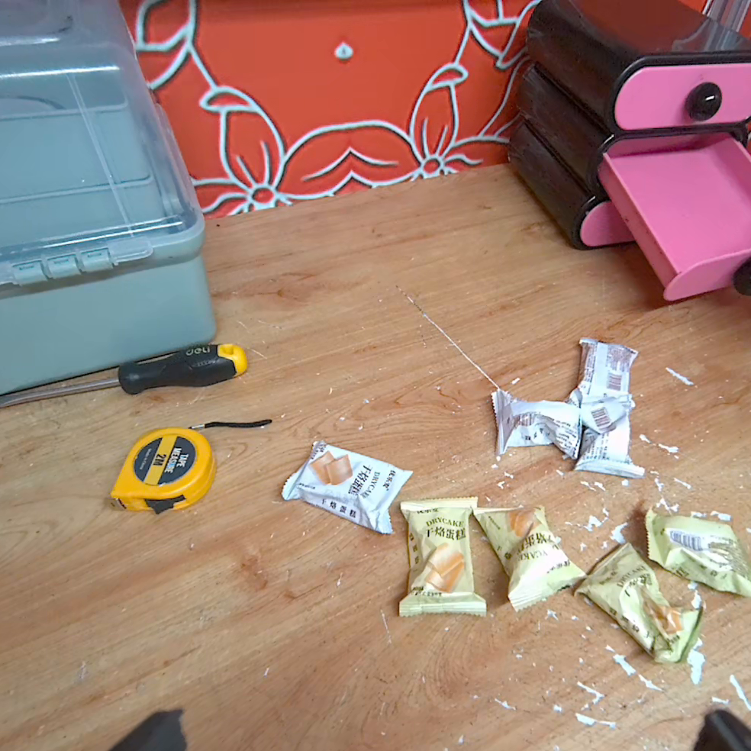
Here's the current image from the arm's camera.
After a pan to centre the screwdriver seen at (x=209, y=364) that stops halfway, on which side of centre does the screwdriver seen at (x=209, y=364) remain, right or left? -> left
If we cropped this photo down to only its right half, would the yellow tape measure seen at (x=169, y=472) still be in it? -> no
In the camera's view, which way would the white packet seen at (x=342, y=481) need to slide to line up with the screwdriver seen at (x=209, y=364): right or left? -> left
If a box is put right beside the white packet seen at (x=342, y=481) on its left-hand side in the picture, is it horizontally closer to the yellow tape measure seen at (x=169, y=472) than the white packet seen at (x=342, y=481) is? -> yes
